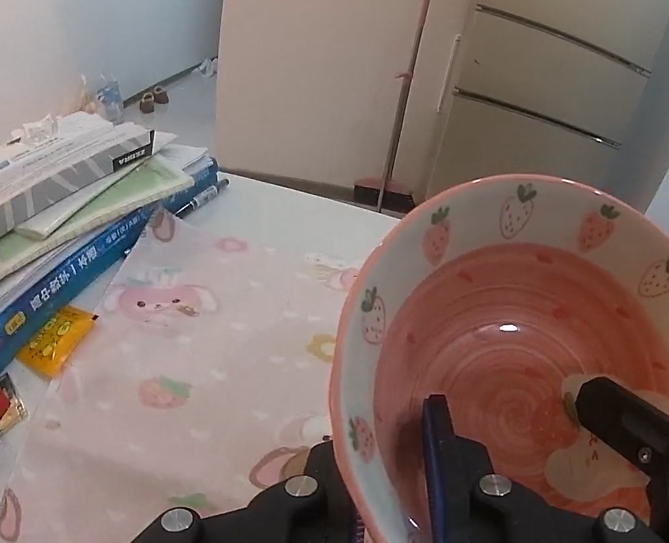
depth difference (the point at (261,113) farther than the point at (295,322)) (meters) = 1.335
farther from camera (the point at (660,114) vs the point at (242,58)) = point at (242,58)
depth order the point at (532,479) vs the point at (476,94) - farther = point at (476,94)
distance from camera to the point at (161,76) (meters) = 2.856
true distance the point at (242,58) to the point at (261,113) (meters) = 0.258
